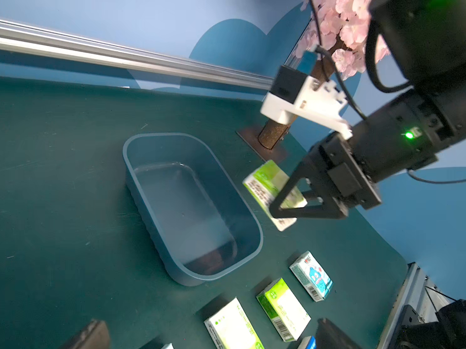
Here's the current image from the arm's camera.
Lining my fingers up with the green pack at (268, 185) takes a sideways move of 6 centimeters to the right.
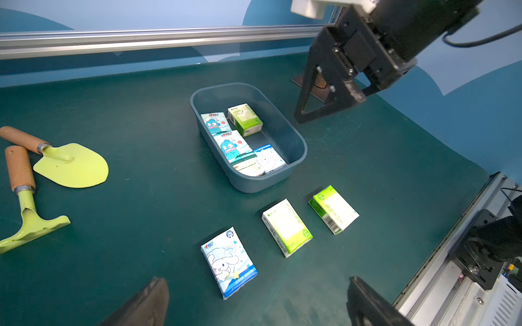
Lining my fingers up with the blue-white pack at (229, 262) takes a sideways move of 4 centimeters to the left.
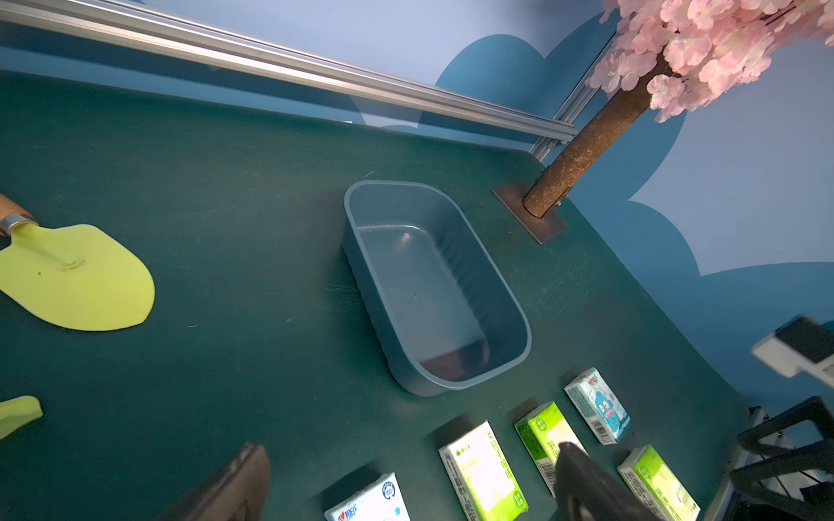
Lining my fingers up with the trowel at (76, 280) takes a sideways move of 25 centimeters to the left.
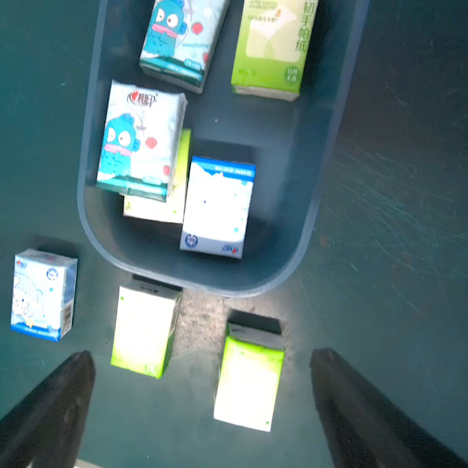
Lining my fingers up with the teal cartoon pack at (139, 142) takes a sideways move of 4 centimeters to the left.
